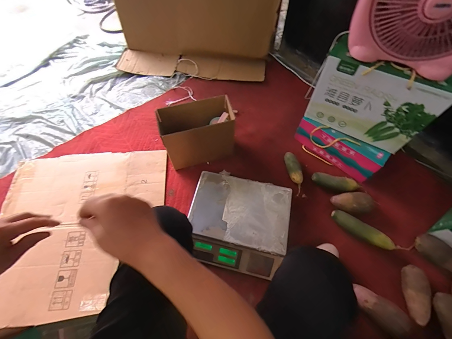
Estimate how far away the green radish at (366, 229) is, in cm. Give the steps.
Endpoints: (331, 213), (396, 248)
True size ≈ 25.5 cm
Apparent size = sqrt((396 - 331)^2 + (248 - 213)^2) = 74 px
Focal length ≈ 220 px
Depth = focal length * true size / apparent size = 220 * 25.5 / 74 = 75.8 cm
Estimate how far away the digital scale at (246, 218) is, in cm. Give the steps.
Endpoints: (188, 211), (288, 236)
True size ≈ 35.5 cm
Apparent size = sqrt((288 - 188)^2 + (236 - 211)^2) = 103 px
Depth = focal length * true size / apparent size = 220 * 35.5 / 103 = 75.8 cm
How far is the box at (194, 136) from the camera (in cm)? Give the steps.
Endpoints: (159, 135), (235, 117)
True size ≈ 31.1 cm
Apparent size = sqrt((235 - 159)^2 + (135 - 117)^2) = 78 px
Depth = focal length * true size / apparent size = 220 * 31.1 / 78 = 87.7 cm
